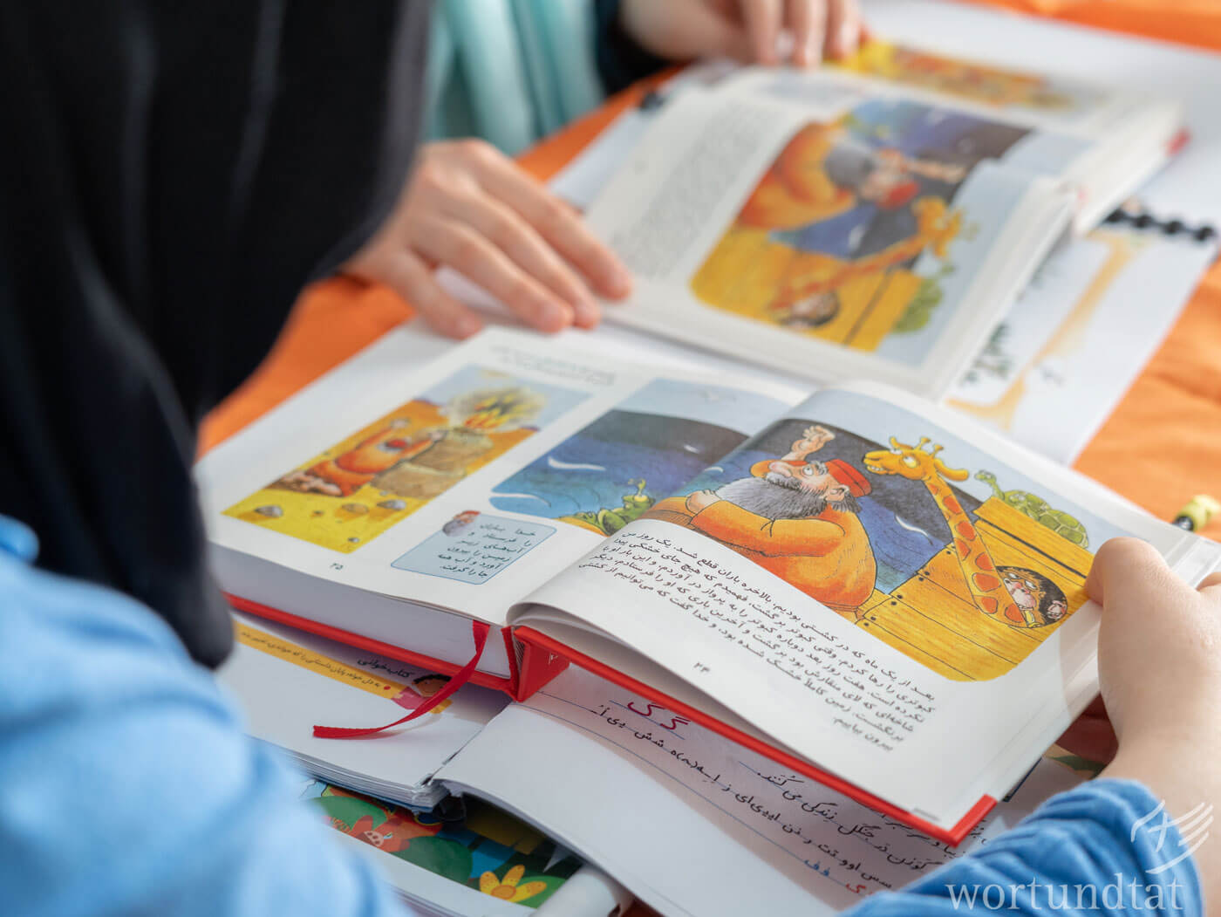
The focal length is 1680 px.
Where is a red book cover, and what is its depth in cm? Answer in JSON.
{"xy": [564, 656], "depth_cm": 49.6}
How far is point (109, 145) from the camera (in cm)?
36.9
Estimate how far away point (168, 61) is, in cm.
37.6
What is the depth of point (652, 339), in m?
0.731
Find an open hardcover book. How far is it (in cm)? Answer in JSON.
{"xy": [867, 209], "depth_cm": 74.3}
